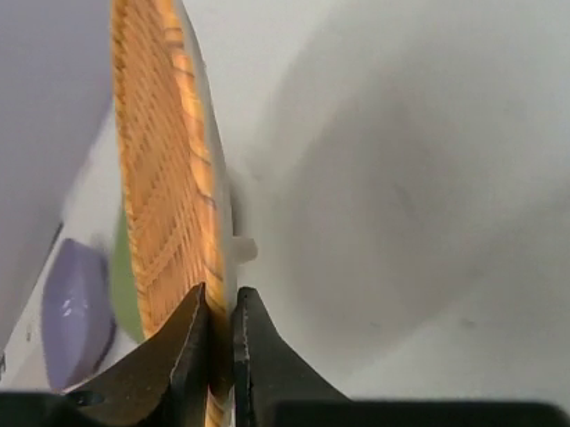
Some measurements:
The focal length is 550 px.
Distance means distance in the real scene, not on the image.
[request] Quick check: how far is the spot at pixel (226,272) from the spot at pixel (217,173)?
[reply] Somewhere around 0.9 inches.
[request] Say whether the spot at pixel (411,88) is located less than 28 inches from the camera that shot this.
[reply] Yes.
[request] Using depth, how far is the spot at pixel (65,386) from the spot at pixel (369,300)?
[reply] Somewhere around 16.3 inches.
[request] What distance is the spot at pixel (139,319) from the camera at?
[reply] Around 17.3 inches.
